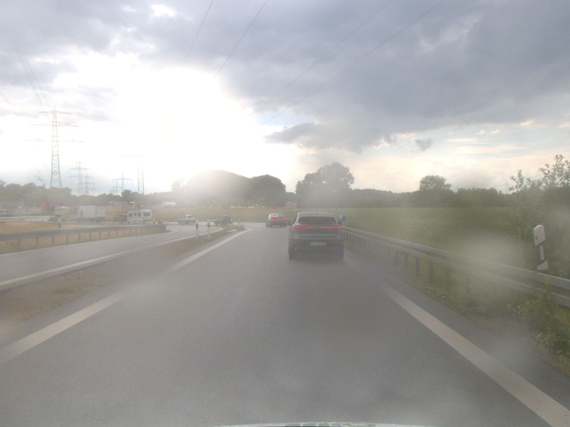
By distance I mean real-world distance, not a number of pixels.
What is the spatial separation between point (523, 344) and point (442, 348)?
4.85ft

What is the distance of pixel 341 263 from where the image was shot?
17263mm

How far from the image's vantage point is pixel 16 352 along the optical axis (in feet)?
20.3

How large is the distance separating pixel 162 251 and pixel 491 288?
641 inches

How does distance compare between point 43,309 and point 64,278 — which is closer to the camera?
point 43,309

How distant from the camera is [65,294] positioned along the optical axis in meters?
11.0

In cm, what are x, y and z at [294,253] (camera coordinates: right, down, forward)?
(28, 114, 1732)

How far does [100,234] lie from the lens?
1536 inches

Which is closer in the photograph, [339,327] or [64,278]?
[339,327]

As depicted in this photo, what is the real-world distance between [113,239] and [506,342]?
111 ft

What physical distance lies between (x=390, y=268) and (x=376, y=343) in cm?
902

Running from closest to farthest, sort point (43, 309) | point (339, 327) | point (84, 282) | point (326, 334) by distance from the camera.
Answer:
1. point (326, 334)
2. point (339, 327)
3. point (43, 309)
4. point (84, 282)

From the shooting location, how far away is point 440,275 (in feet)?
42.8

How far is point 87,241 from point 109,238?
15.6 feet

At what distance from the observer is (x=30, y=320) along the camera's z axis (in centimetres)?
810

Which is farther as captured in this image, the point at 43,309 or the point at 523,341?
the point at 43,309

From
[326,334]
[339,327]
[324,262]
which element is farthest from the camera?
[324,262]

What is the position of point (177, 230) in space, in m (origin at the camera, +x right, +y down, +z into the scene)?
(-5.96, 0.90, 32.20)

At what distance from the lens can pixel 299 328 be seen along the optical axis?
761cm

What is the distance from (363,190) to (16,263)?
33.4 meters

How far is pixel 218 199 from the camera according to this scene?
32.3m

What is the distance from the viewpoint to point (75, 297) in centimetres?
1049

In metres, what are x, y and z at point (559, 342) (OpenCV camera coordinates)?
(3.25, 1.47, 6.75)
